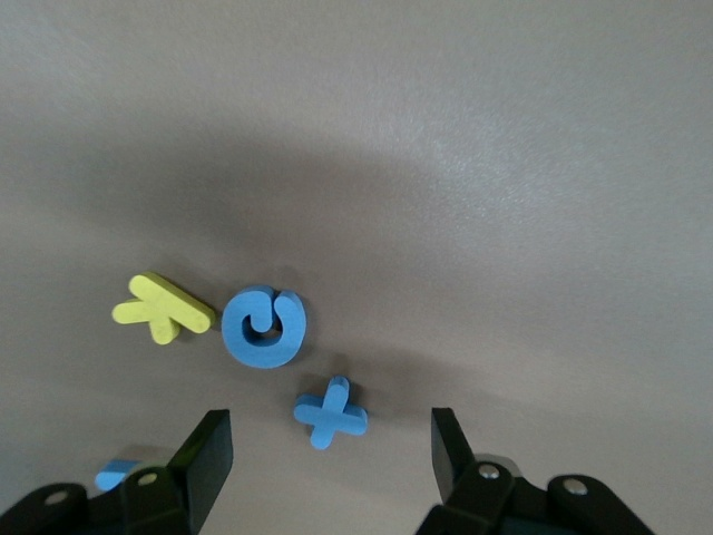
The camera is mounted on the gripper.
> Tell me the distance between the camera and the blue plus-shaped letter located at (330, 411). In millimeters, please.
approximately 171 mm
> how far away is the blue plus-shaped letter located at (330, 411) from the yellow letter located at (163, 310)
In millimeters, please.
approximately 75 mm
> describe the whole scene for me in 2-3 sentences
A few chunky foam-like pieces lie on a plain grey surface: a yellow branching one, a blue curled one and a blue cross-shaped one. Another blue piece is mostly hidden behind the left gripper finger. Two black gripper fingers come in from the bottom edge.
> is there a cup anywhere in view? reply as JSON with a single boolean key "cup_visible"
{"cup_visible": false}
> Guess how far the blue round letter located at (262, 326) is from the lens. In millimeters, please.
approximately 164 mm
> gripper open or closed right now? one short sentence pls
The gripper is open.
